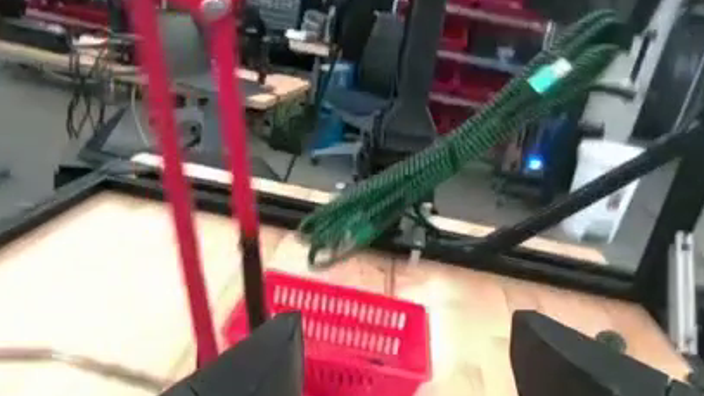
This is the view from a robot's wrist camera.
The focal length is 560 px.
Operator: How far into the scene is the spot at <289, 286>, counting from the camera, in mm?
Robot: 483 mm
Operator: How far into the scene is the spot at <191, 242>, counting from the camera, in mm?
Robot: 274 mm
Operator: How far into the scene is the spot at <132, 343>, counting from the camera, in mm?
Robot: 442 mm
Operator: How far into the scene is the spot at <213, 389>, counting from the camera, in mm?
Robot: 71 mm
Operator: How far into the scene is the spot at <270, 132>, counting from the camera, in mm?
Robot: 2074 mm
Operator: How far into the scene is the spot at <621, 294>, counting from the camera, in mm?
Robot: 705 mm
